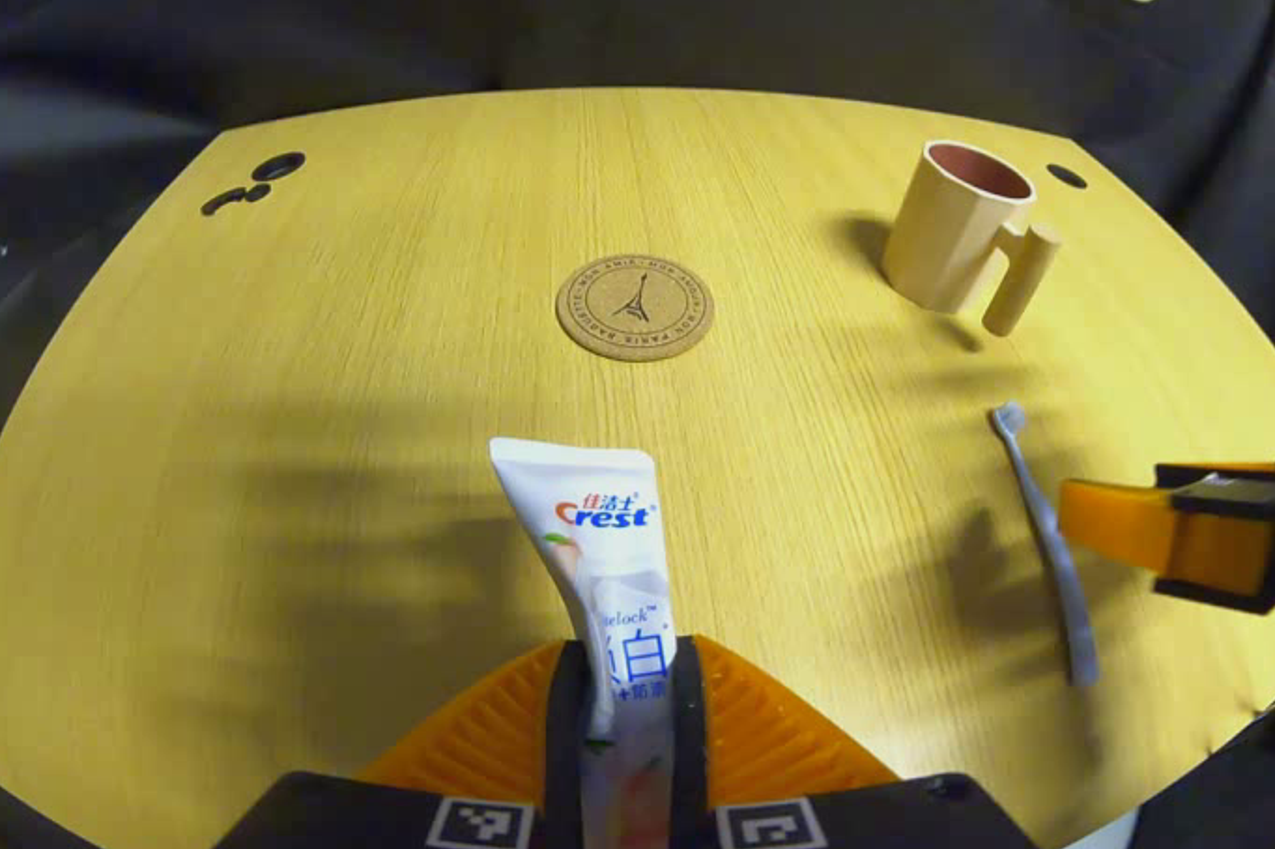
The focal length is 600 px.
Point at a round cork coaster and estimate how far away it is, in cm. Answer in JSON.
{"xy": [630, 303], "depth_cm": 34.6}
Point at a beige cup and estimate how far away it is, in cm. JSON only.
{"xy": [973, 197], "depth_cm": 28.8}
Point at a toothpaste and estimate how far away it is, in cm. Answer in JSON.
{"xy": [582, 490], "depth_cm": 13.2}
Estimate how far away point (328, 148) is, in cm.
47.7
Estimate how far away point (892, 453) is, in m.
0.28
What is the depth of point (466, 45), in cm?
48.3
